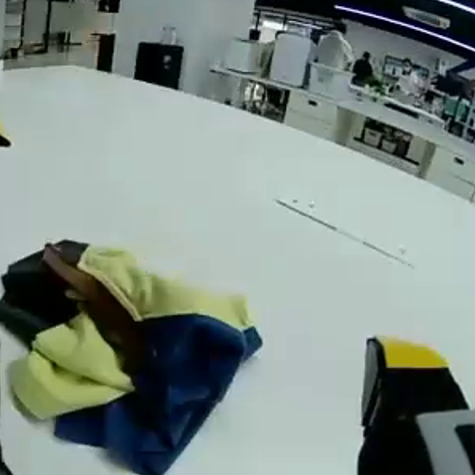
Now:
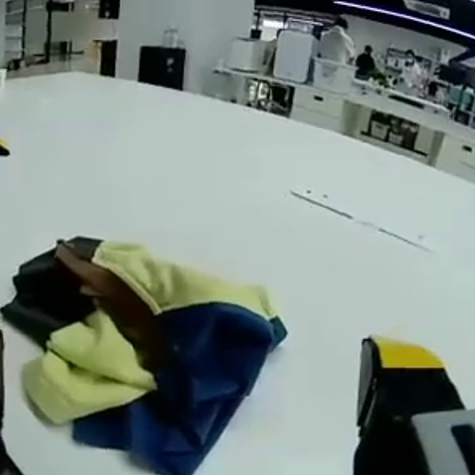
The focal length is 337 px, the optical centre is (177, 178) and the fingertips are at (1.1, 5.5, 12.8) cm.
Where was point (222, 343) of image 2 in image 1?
[197, 352]
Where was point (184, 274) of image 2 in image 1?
[165, 284]
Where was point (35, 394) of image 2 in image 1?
[20, 391]
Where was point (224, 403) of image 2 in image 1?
[197, 408]
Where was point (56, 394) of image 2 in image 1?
[40, 391]
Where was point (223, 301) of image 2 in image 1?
[199, 313]
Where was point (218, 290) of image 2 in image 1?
[196, 301]
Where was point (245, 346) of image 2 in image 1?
[219, 355]
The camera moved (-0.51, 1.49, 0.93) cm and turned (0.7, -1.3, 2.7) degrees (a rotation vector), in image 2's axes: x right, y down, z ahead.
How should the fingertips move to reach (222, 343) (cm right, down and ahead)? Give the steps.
Match in image 1: (197, 352)
Lens distortion: too large to triangulate
Depth by eye ≈ 20.8 cm
Right of the camera ≈ 3.0 cm
Down from the camera ≈ 11.2 cm
Offset = (right, down, depth) - fingertips = (3.0, 11.2, 20.8) - (1.1, 5.5, 12.8) = (1.9, 5.7, 8.0) cm
Between the fingers? no
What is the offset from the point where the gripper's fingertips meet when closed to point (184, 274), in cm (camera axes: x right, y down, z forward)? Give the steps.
Match in image 1: (165, 284)
Lens distortion: too large to triangulate
Depth by eye ≈ 24.0 cm
Right of the camera ≈ 0.6 cm
Down from the camera ≈ 7.0 cm
Offset = (right, down, depth) - fingertips = (0.6, 7.0, 24.0) - (1.1, 5.5, 12.8) = (-0.5, 1.5, 11.2) cm
Between the fingers? no
